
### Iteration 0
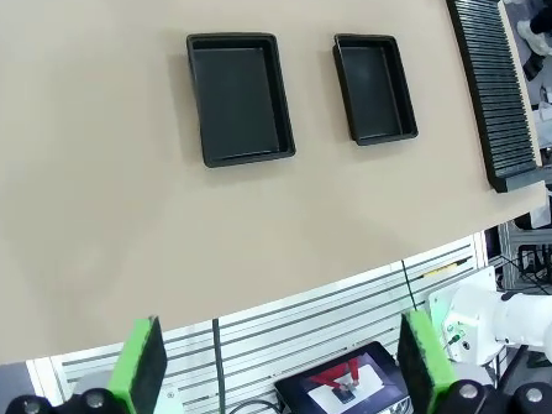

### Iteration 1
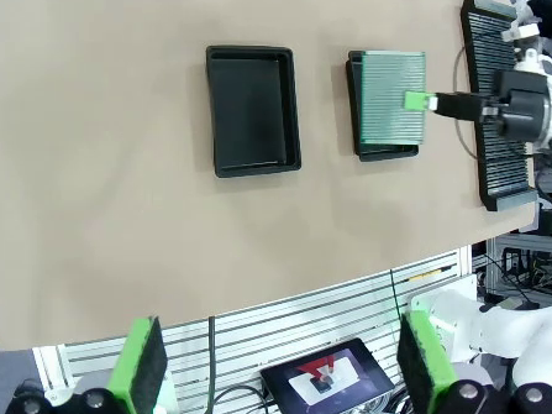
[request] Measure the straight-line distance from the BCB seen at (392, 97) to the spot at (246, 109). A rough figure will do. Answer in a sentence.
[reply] From the BCB seen at (392, 97) to the spot at (246, 109) it is 23 centimeters.
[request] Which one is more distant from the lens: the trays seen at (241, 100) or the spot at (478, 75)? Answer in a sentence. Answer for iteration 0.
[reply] Comparing how far the trays seen at (241, 100) and the spot at (478, 75) are from the camera, the farther is the spot at (478, 75).
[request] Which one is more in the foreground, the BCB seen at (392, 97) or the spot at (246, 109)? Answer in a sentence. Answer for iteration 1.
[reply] Comparing the BCB seen at (392, 97) and the spot at (246, 109), the smaller distance from the camera belongs to the BCB seen at (392, 97).
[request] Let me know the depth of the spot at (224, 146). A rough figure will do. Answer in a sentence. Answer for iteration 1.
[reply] The camera is separated from the spot at (224, 146) by 65 centimeters.
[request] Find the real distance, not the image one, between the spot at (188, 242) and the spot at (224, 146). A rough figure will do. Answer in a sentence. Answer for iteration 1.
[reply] distance from the spot at (188, 242) to the spot at (224, 146) is roughly 15 centimeters
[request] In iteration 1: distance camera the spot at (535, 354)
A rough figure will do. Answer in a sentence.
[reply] The range from the camera to the spot at (535, 354) is 73 centimeters.
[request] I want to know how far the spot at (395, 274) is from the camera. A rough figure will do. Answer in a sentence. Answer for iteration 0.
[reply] The estimated depth of the spot at (395, 274) from the camera is 91 centimeters.
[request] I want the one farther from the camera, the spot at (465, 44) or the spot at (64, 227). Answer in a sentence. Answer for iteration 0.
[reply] Of the spot at (465, 44) and the spot at (64, 227), the one farther from the camera is the spot at (465, 44).
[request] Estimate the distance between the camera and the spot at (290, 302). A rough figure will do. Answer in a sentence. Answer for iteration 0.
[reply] Seen from the camera, the spot at (290, 302) lies at a depth of 81 centimeters.
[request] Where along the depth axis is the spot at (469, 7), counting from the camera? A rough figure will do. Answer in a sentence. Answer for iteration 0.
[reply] The image puts the spot at (469, 7) at a depth of 86 centimeters.
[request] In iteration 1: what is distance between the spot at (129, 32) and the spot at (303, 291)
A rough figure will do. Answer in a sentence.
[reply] The distance separating the spot at (129, 32) and the spot at (303, 291) is roughly 48 centimeters.
